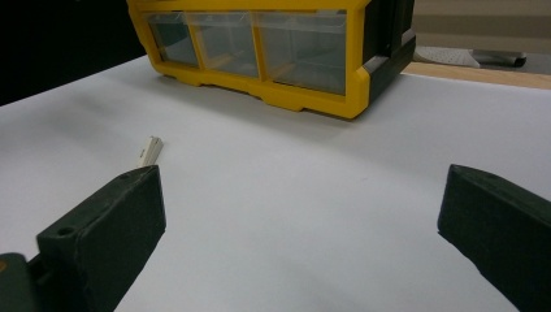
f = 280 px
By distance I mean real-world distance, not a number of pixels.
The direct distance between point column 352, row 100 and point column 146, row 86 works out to 36cm.
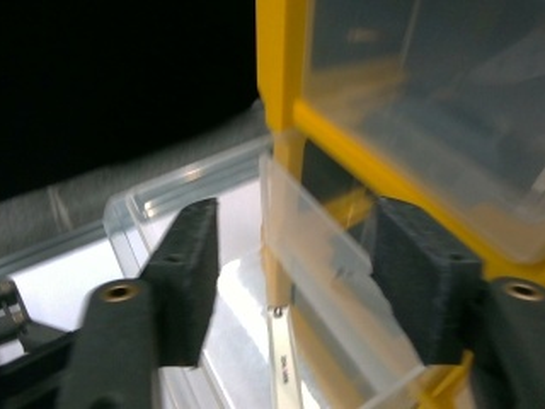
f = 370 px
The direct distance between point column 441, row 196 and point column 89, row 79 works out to 116cm.
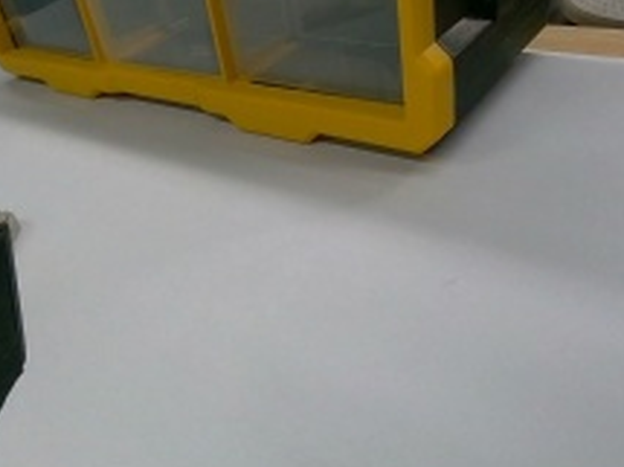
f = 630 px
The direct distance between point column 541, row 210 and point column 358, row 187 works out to 8cm.
